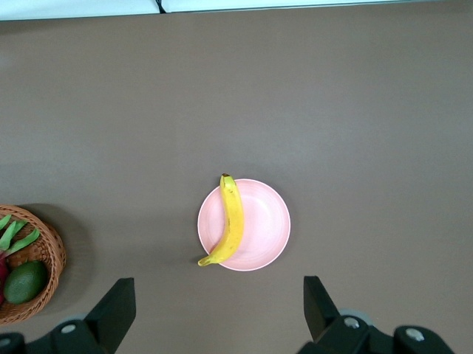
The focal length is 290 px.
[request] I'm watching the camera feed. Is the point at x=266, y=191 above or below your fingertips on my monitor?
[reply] above
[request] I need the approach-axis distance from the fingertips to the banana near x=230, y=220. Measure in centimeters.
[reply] 40.8
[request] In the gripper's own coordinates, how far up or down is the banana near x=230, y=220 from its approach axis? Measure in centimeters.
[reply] down: 7.4
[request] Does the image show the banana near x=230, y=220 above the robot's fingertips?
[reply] yes
